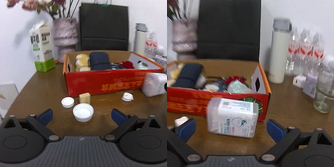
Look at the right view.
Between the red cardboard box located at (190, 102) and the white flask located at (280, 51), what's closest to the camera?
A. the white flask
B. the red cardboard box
B.
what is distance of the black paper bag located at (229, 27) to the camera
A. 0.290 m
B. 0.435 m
B.
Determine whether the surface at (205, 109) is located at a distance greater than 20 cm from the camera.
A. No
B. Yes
B.
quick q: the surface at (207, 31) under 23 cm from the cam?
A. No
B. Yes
A.
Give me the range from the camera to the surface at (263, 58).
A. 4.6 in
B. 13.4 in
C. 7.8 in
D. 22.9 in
D.
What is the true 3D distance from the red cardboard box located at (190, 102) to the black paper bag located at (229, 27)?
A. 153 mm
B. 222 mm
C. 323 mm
C.
